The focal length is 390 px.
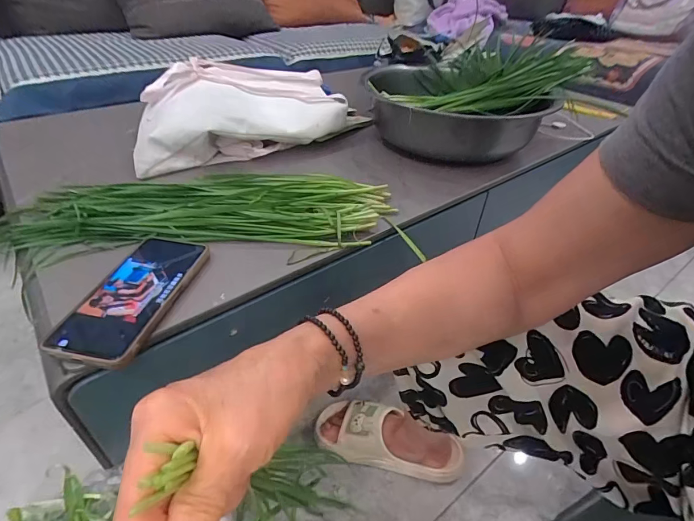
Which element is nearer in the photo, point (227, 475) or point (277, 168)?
point (227, 475)

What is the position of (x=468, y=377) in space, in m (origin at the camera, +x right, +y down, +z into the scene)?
(0.115, 0.111, 0.370)

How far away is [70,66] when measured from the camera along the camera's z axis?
105.6 centimetres

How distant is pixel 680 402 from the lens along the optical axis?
1.084ft

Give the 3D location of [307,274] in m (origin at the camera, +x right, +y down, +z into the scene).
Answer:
(-0.046, 0.016, 0.448)

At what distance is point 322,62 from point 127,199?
47.43 inches

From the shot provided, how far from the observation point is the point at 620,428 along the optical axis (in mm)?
348

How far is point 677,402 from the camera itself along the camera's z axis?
0.331 meters

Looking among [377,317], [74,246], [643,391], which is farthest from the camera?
[74,246]

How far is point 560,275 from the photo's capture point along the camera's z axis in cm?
27.8

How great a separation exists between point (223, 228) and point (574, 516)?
2.071ft

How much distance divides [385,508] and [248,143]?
62.8 centimetres

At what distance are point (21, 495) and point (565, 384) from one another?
79.8cm

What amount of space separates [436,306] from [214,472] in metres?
0.165

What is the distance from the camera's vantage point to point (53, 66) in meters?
1.043

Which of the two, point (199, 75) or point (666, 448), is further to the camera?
point (199, 75)

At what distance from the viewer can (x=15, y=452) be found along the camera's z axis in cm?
66.5

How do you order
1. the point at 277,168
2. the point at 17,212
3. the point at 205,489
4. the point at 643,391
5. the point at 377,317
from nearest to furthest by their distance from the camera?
the point at 205,489
the point at 377,317
the point at 643,391
the point at 17,212
the point at 277,168

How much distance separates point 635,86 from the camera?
4.269 ft

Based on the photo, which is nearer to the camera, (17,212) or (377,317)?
(377,317)

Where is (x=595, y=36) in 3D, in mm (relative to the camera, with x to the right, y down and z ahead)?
(1046, -943, 1637)

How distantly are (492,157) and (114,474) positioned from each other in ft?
2.188

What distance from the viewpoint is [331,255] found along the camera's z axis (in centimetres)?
46.0
